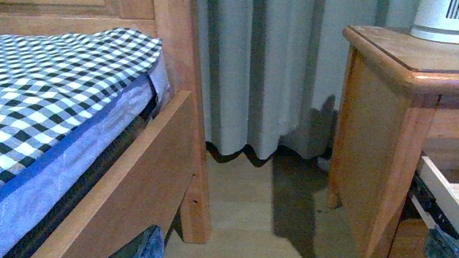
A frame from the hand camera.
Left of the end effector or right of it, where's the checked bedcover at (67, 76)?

Left.

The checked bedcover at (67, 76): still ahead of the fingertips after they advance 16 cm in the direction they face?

Yes.

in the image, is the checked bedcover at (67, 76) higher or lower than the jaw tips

Higher.

